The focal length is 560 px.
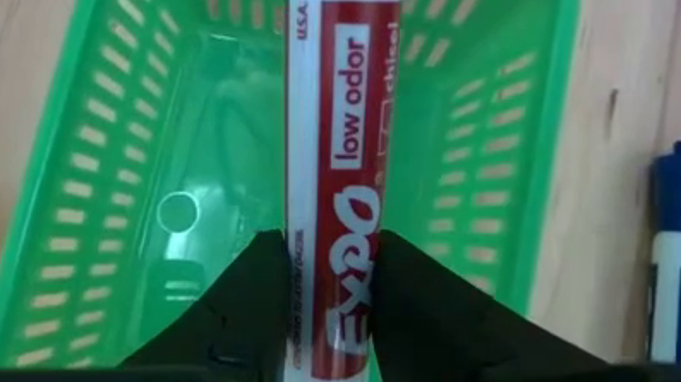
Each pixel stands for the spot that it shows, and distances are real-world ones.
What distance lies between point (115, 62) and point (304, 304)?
8.7cm

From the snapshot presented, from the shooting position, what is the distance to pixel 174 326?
0.066m

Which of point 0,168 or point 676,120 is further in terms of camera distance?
point 676,120

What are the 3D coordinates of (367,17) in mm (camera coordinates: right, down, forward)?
(4, -24, 77)

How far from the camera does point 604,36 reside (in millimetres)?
193

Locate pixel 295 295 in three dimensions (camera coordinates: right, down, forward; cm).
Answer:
(-0.8, 1.7, 9.4)

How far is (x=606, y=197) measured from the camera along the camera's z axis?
188 millimetres

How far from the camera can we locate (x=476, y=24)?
0.153 metres

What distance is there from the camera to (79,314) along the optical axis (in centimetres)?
14.8

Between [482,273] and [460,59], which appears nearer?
[482,273]

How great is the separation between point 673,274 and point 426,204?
0.240ft

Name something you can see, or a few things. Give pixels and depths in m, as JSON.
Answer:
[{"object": "green basket", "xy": [114, 158], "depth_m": 0.148}]

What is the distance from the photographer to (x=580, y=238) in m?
0.186

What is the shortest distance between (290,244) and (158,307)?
0.321 ft

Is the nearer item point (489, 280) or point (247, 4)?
point (489, 280)

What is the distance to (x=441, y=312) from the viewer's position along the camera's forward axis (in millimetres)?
74

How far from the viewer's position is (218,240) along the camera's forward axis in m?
0.176

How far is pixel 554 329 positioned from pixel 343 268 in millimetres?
118
